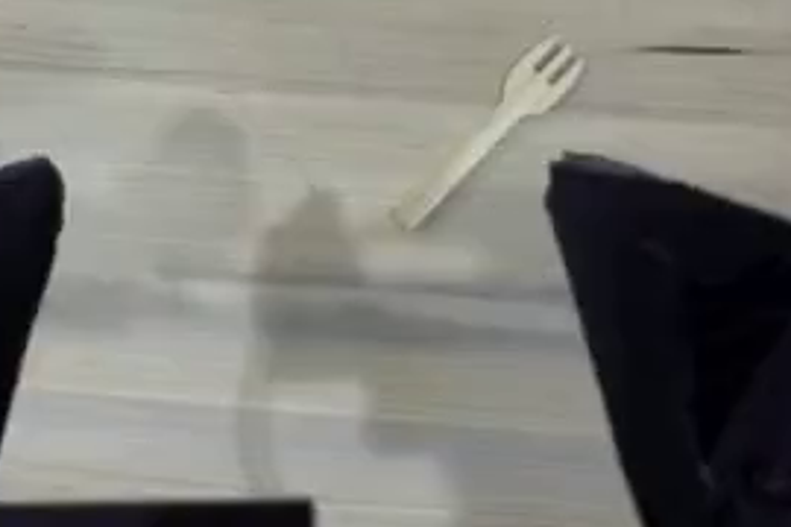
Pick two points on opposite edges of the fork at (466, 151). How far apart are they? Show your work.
Actual size ≈ 11.4 cm
Edges: (397, 221), (571, 47)
Apparent size = √((571 − 397)² + (221 − 47)²) = 246 px
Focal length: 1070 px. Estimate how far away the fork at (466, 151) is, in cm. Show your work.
Depth = focal length × actual size / apparent size = 1070 × 11.4 / 246 = 49.6 cm
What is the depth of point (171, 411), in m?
0.488
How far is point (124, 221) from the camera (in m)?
0.498
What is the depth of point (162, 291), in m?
0.494
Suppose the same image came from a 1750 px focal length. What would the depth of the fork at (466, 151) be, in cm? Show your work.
Depth = focal length × actual size / apparent size = 1750 × 11.4 / 246 = 81.1 cm
